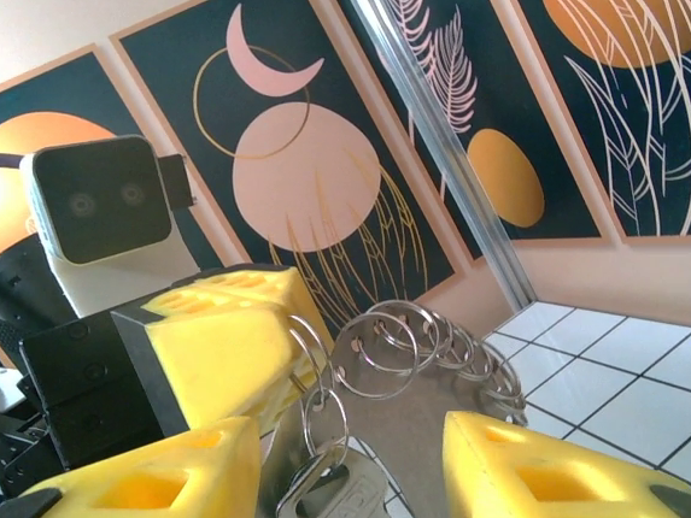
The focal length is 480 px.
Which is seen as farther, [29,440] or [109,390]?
[29,440]

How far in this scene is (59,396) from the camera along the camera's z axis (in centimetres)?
15.3

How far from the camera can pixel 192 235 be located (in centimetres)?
76.4

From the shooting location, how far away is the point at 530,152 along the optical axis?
702 mm

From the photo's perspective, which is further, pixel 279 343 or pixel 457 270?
pixel 457 270

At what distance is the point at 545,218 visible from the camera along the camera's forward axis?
2.471 ft

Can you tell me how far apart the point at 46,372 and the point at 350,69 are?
77.4 cm

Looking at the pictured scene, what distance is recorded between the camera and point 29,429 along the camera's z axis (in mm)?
261

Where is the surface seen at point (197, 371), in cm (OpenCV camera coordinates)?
(-3.8, 2.9, 12.1)

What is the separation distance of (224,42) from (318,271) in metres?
0.405

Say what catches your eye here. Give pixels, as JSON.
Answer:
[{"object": "silvery key", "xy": [339, 508]}]

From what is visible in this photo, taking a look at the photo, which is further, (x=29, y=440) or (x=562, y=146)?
(x=562, y=146)

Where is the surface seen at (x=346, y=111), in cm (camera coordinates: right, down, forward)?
(0.2, -25.6, 82.8)

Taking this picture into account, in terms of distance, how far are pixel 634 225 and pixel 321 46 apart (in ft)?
1.836

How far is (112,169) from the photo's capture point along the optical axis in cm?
17.3

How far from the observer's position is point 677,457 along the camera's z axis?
0.428 metres

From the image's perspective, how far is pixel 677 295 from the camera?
1.977 feet

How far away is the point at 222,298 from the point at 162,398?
0.033 m
